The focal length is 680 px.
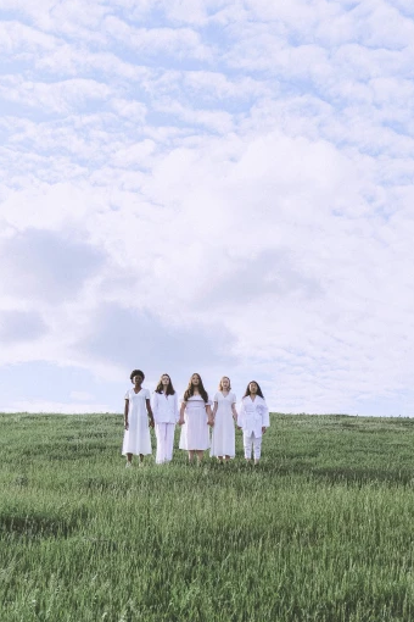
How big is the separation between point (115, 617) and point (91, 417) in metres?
31.4

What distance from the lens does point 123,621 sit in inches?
187

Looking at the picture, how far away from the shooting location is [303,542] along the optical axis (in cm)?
840

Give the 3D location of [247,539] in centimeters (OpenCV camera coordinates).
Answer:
(52, 292, 853)

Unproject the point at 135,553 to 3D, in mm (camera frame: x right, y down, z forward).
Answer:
(-793, 2701, 7433)

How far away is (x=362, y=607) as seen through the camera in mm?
5651

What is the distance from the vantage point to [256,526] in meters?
9.16

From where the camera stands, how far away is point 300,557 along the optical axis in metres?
7.32

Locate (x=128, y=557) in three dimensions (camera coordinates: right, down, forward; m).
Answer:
(-0.85, 2.68, 7.23)

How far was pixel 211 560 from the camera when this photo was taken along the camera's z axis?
7.13 m

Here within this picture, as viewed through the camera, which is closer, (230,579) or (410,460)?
(230,579)

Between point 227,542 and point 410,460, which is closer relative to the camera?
point 227,542

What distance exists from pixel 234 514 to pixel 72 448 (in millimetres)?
14581

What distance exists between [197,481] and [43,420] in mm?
20908

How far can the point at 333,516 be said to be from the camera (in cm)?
994

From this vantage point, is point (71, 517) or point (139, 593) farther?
point (71, 517)

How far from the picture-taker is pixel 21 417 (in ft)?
115

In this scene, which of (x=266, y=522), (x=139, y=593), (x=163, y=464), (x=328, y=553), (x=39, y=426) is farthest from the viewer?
(x=39, y=426)

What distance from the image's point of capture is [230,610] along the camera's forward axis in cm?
538

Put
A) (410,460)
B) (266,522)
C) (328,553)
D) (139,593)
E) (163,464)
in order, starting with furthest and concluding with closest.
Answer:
(410,460) > (163,464) > (266,522) > (328,553) > (139,593)

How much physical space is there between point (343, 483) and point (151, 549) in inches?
328

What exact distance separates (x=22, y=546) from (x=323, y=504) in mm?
5232

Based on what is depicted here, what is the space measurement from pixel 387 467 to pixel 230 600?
51.1ft
